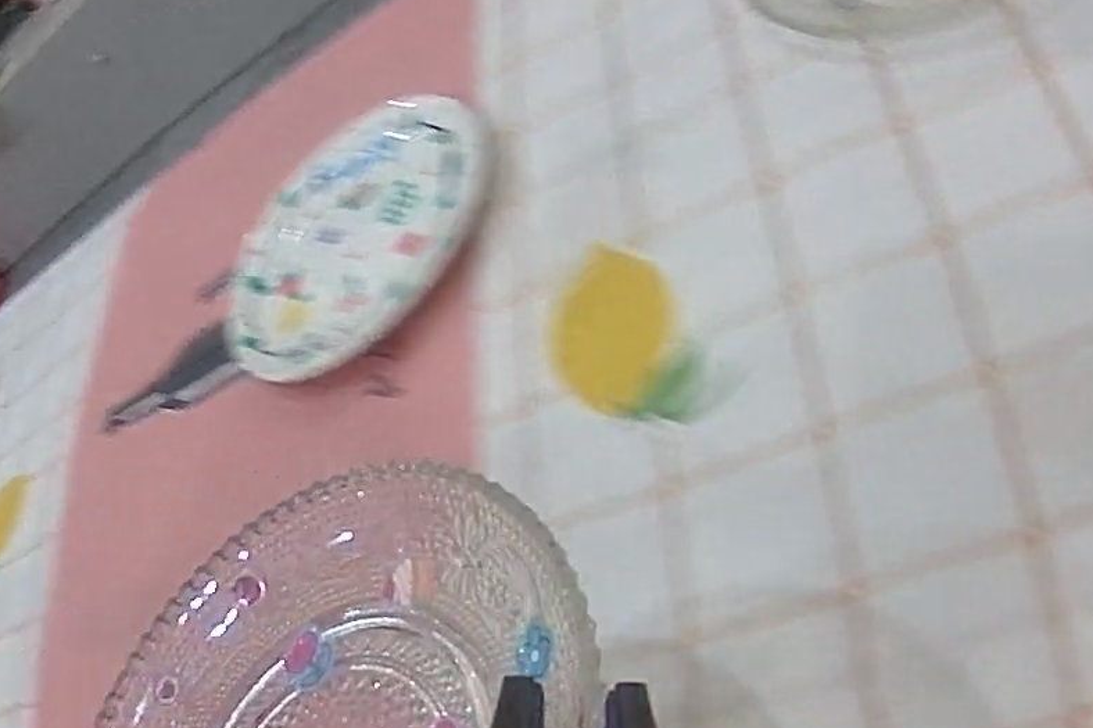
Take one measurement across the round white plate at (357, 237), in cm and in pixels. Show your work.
Physical size: about 14.8 cm
Edge pixels: (247, 372), (466, 104)
Apparent size = sqrt((466 - 247)^2 + (372 - 104)^2) = 346 px
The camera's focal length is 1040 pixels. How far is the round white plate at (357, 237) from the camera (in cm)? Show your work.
Distance from the camera = focal length * physical size / apparent size = 1040 * 14.8 / 346 = 44.5 cm
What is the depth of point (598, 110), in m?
0.39
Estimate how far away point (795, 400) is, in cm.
29.1
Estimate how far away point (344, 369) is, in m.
0.42
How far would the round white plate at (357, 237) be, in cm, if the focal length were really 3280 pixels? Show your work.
Distance from the camera = focal length * physical size / apparent size = 3280 * 14.8 / 346 = 140.3 cm
